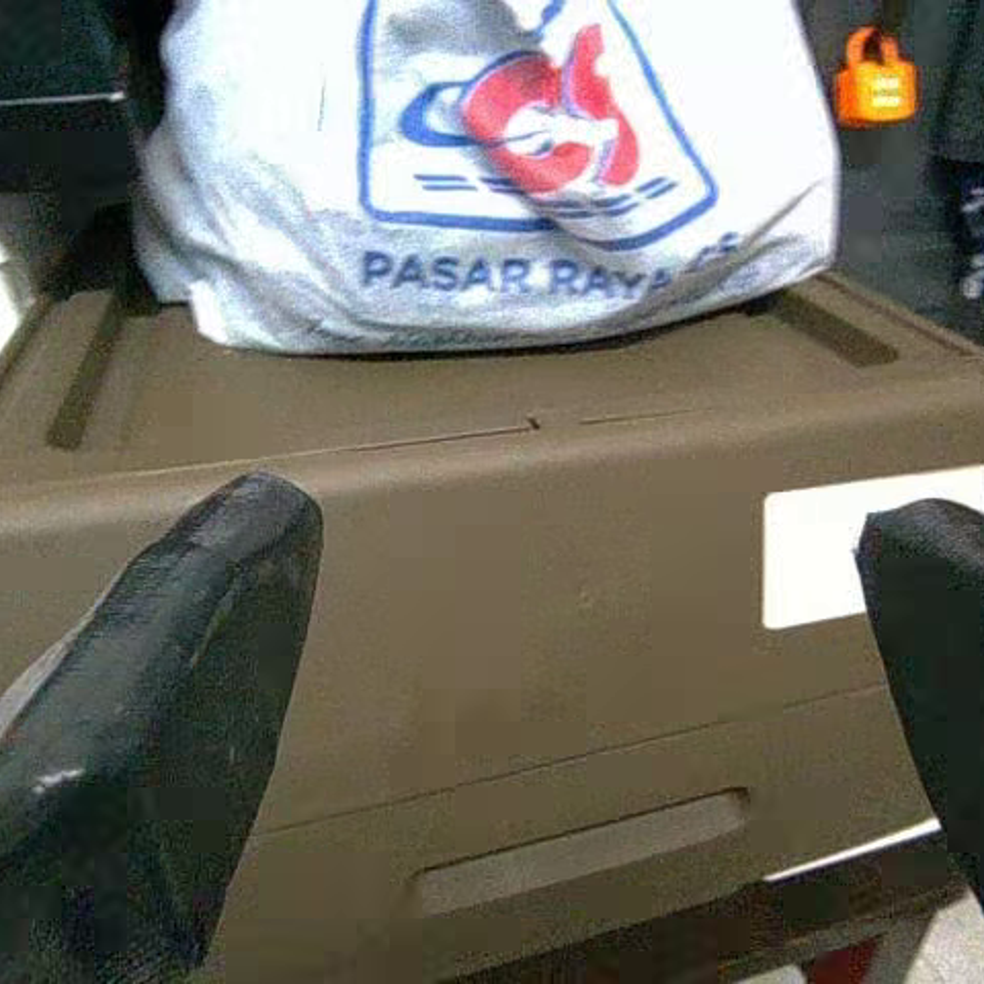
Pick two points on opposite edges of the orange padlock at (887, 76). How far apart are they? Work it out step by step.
Physical span ≈ 6.6 cm
Opposite edges: (837, 76), (915, 76)
Apparent span = 915 - 837 = 78 px
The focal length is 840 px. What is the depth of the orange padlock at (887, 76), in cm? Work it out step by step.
Depth = focal length * physical span / apparent span = 840 * 6.6 / 78 = 71.1 cm
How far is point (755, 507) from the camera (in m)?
0.29
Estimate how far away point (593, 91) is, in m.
0.32
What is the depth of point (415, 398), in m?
0.32
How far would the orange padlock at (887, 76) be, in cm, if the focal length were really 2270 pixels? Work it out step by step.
Depth = focal length * physical span / apparent span = 2270 * 6.6 / 78 = 192.1 cm
